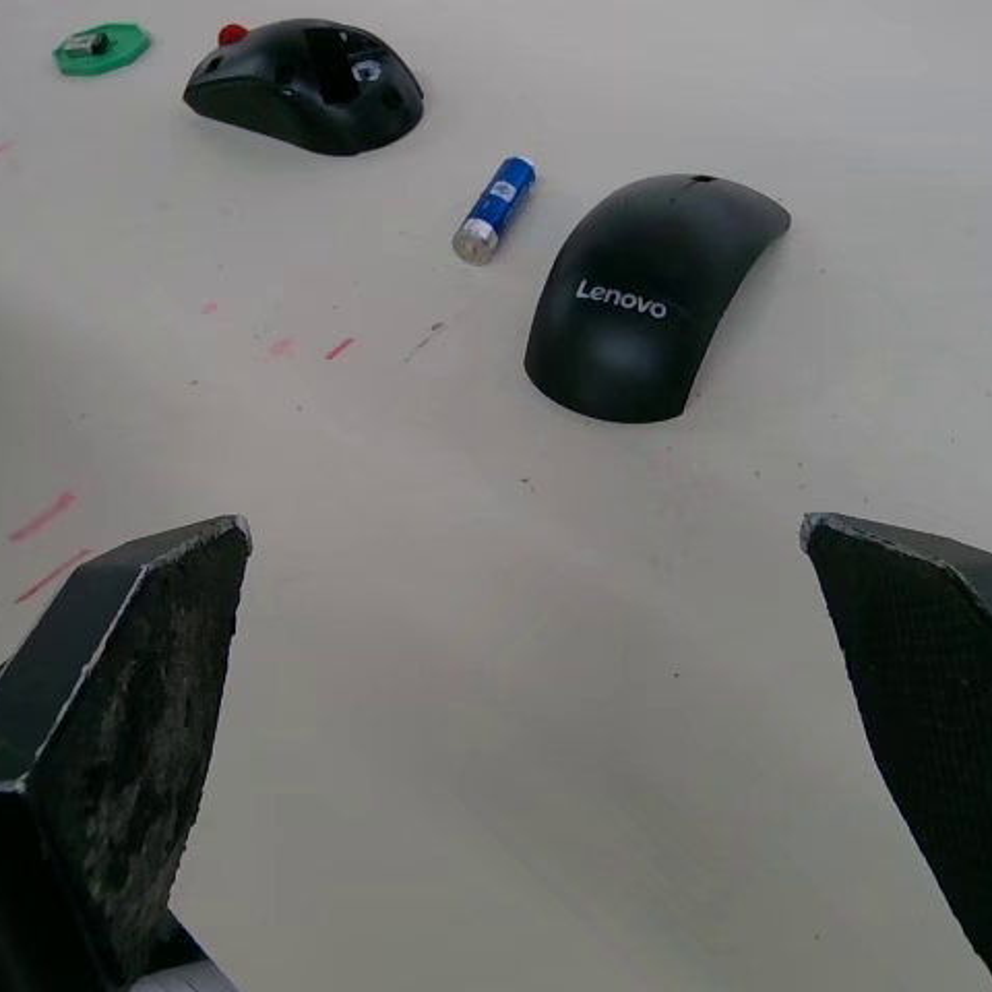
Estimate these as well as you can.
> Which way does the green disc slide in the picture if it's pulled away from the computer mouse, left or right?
left
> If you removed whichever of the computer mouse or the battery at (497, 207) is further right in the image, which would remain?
the battery
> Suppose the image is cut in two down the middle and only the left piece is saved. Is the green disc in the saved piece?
yes
